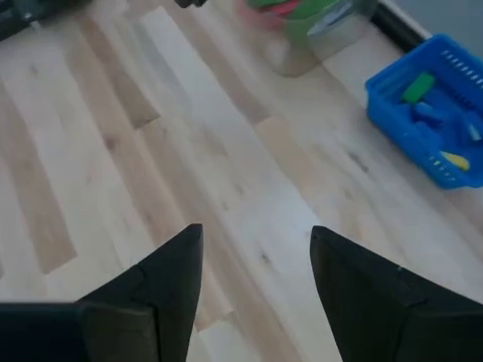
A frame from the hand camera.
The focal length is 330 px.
Q1. Lining up with the blue basket at [471, 89] — what's the left/right and up/down move for the gripper in centimeters? Roughly is fine.
A1. right by 26, up by 2

Q2. I need the approach-axis distance from the fingertips to the blue basket at [471, 89]. (Unit: centimeters) Roughly is fine.
A2. 28

